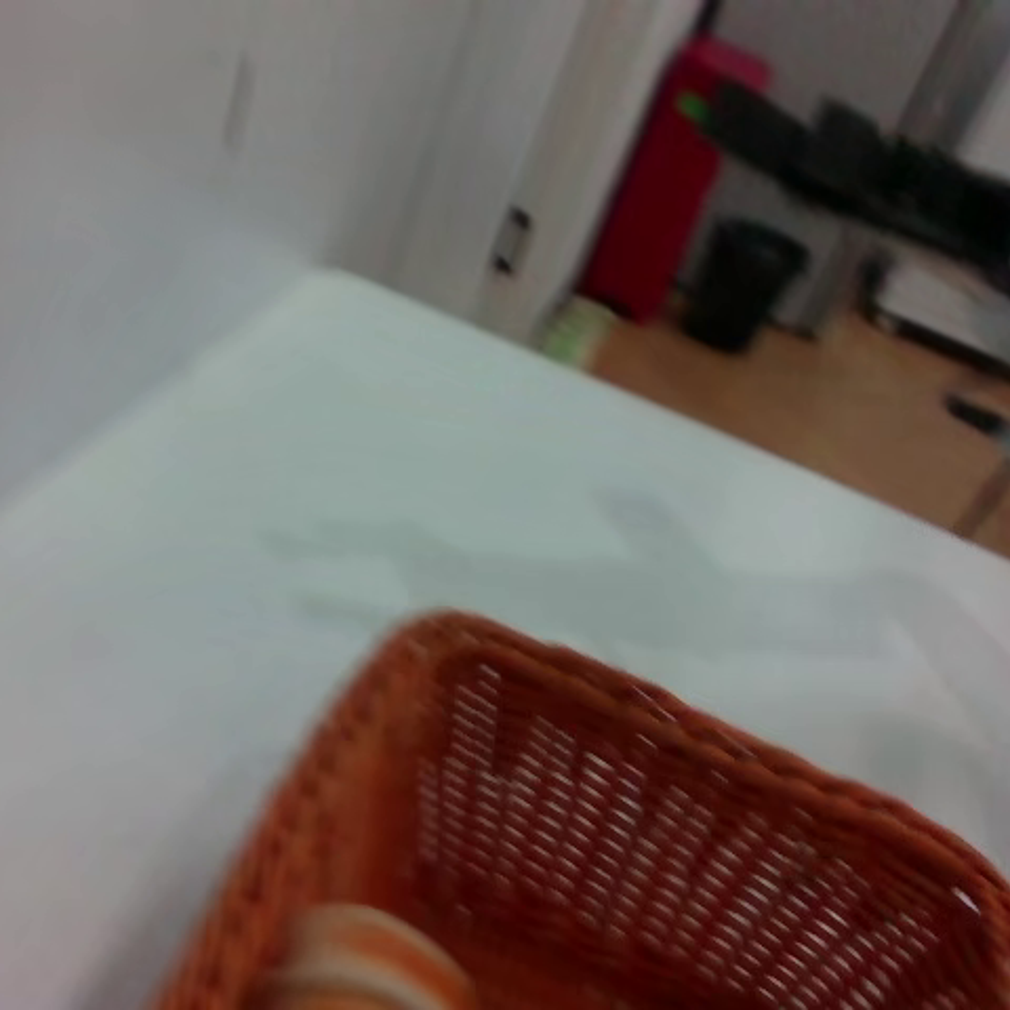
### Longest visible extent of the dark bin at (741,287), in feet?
0.9 feet

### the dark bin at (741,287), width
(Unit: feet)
0.6 feet

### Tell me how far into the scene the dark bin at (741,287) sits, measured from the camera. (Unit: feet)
8.8 feet

